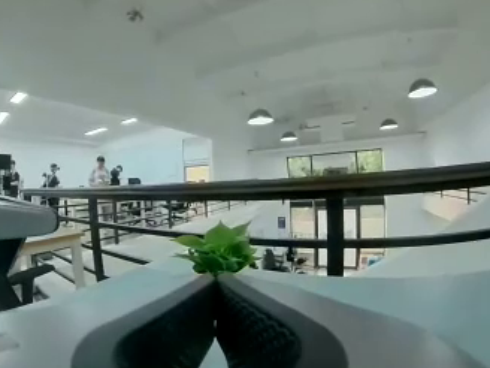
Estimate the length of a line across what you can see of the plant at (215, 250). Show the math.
Actual size ≈ 13.1 cm
Edges: (187, 259), (249, 241)
Size in pixels = √((249 − 187)² + (259 − 241)²) = 65 px
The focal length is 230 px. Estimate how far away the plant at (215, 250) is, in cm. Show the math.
Depth = focal length × actual size / size in pixels = 230 × 13.1 / 65 = 46.4 cm
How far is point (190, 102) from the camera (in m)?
5.114
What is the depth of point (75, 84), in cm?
283.0
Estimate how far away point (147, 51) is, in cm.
378.7
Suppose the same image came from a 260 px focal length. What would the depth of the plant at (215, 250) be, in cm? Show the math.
Depth = focal length × actual size / size in pixels = 260 × 13.1 / 65 = 52.4 cm
